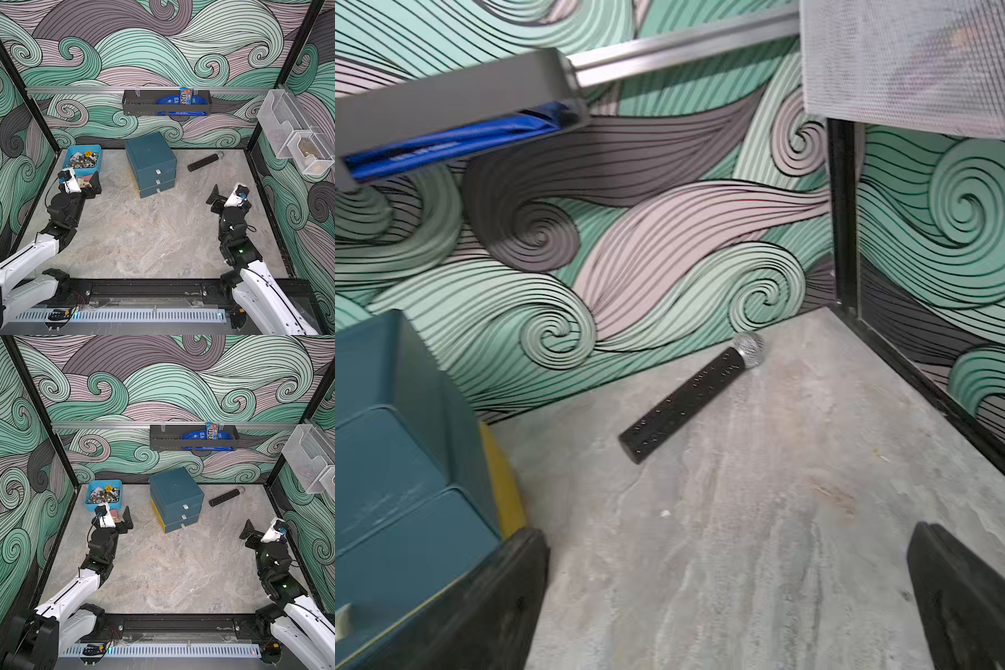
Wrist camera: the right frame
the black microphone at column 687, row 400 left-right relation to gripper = left
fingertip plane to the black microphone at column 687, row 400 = 0.328 m
